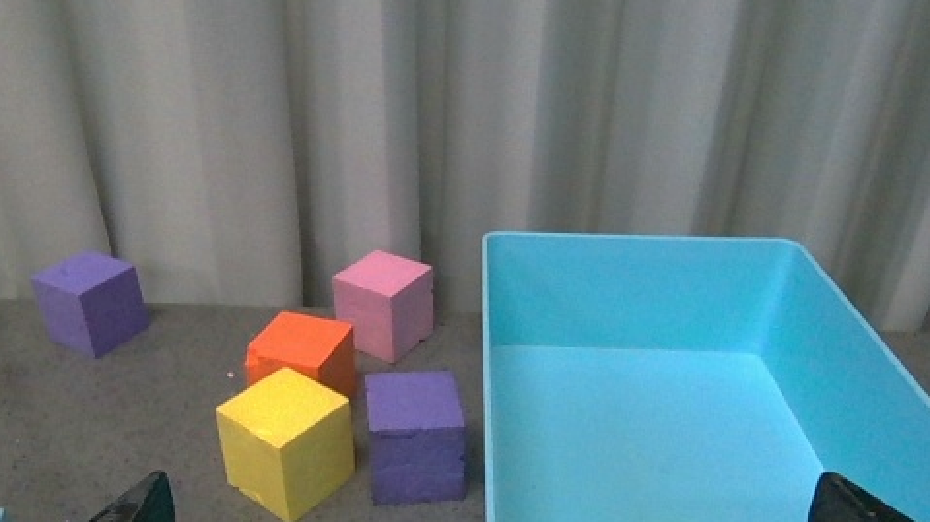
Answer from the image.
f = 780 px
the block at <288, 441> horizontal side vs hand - left
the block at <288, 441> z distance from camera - 44.7 cm
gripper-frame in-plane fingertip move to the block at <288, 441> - 8.1 cm left, 21.5 cm down
